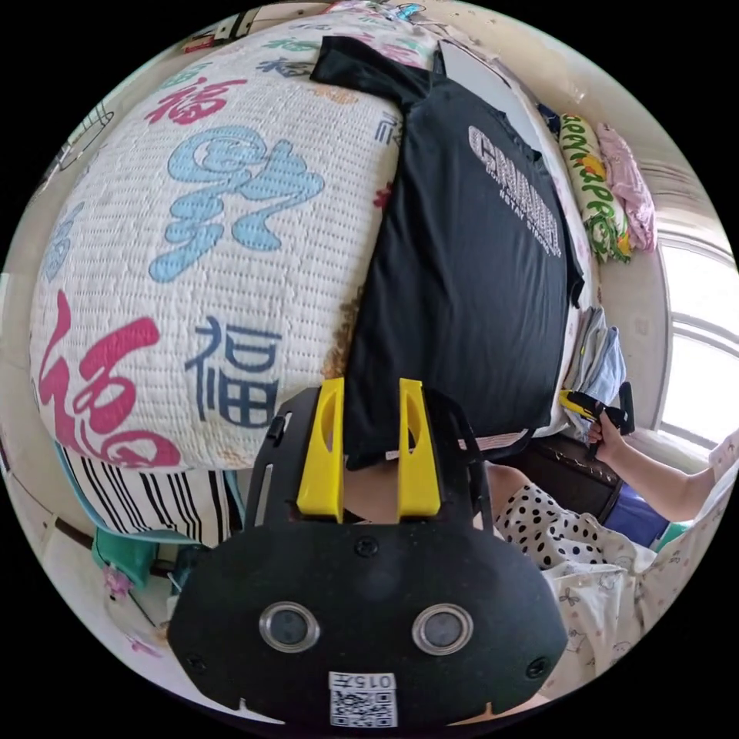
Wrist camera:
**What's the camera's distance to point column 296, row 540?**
4.6 cm.

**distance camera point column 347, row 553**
4.4 cm.

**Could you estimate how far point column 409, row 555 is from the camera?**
4.3 cm.

